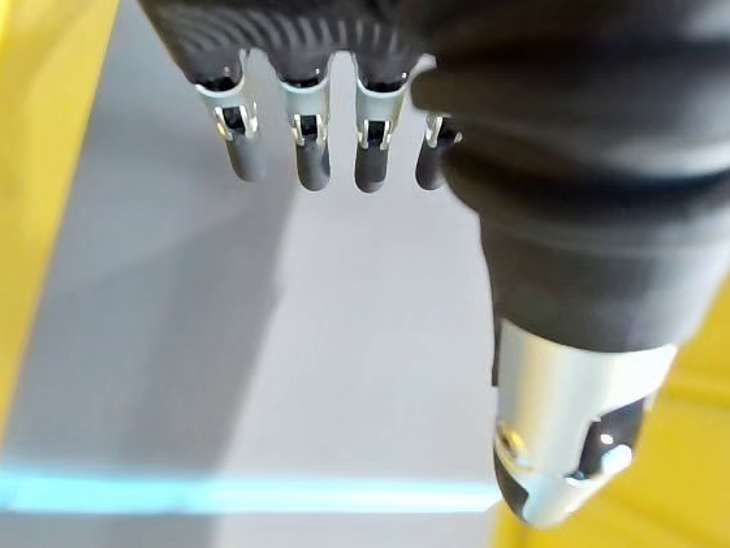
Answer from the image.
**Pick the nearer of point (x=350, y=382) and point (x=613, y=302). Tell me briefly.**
Between point (x=613, y=302) and point (x=350, y=382), the nearer to the camera turns out to be point (x=613, y=302).

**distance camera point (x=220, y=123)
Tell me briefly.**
Along the camera's viewing axis, point (x=220, y=123) is 14.5 centimeters out.

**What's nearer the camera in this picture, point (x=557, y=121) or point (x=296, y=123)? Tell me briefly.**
In the depth comparison of point (x=557, y=121) and point (x=296, y=123), the closer one is point (x=557, y=121).

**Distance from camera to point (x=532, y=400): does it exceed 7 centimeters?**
yes

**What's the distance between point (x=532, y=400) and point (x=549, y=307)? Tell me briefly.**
The distance separating point (x=532, y=400) and point (x=549, y=307) is roughly 3.5 centimeters.

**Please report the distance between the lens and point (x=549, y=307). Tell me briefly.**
In this image, the depth of point (x=549, y=307) is roughly 7.9 centimeters.

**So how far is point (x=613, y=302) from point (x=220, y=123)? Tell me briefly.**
Going straight from point (x=613, y=302) to point (x=220, y=123) covers 13.6 centimeters.

